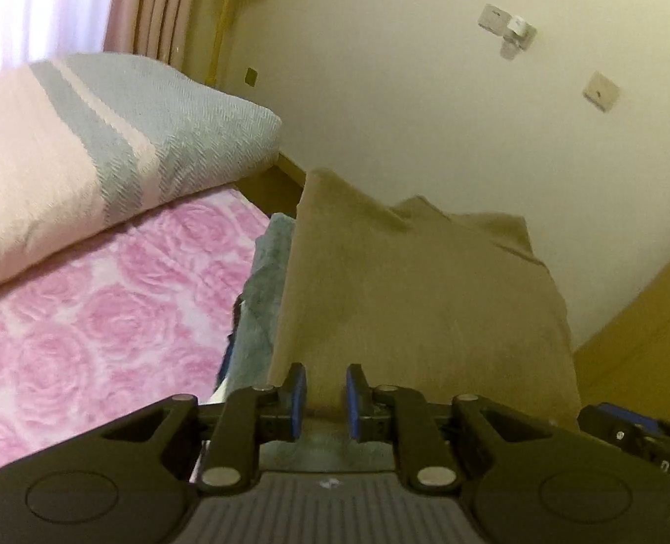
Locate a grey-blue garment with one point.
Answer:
[257,314]

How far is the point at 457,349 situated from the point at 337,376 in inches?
3.27

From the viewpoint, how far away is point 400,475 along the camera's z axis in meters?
0.061

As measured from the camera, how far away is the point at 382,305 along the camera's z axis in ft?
0.798

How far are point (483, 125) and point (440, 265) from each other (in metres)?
1.017

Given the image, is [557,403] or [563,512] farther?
[557,403]

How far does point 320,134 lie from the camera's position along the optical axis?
5.009ft

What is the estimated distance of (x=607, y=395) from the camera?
38.37 inches

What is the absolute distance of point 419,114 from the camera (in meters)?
1.207

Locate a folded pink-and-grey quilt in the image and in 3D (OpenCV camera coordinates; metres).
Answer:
(64, 154), at (-0.434, -0.194, 0.455)

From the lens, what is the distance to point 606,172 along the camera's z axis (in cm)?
87.1

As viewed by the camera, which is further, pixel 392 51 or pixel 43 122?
pixel 392 51

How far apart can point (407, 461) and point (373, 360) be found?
15.3 cm

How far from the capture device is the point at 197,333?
1.524 ft

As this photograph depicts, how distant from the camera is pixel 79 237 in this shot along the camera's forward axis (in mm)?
440

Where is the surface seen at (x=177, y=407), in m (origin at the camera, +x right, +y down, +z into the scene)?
(-0.040, 0.034, 0.082)

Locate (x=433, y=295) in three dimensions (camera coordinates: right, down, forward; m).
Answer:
(0.070, 0.017, 0.258)

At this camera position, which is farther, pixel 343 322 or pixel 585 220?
pixel 585 220

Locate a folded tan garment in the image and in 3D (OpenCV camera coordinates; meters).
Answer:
(414, 303), at (0.055, 0.021, 0.250)

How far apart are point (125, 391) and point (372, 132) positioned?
1268mm
